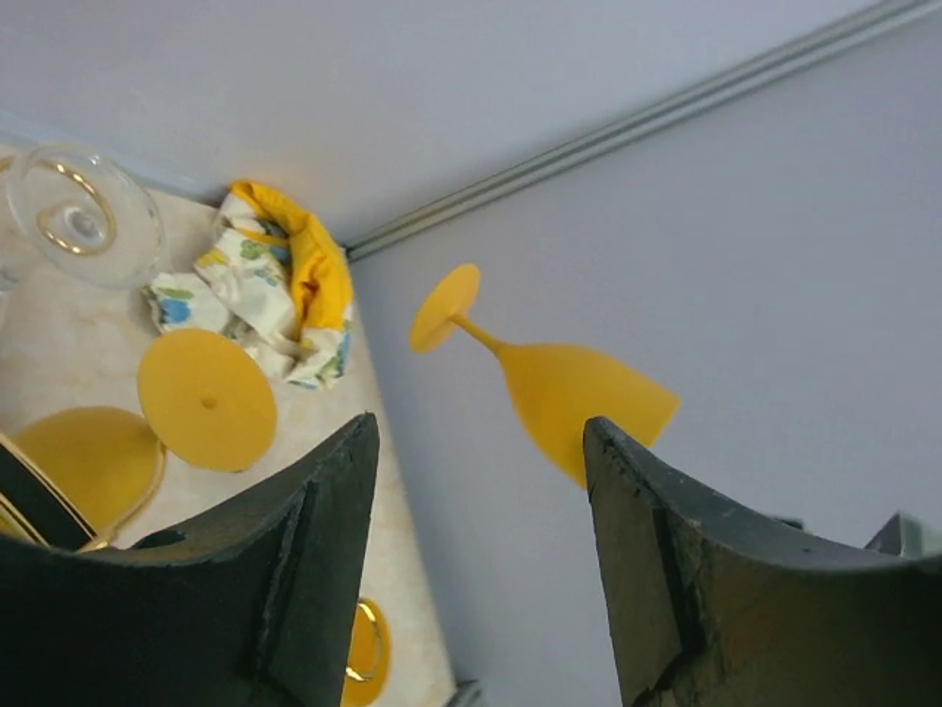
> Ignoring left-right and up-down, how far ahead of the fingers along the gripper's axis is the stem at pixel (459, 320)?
Roughly 18.7 cm ahead of the tips.
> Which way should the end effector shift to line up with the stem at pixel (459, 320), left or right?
For the stem at pixel (459, 320), it's left.
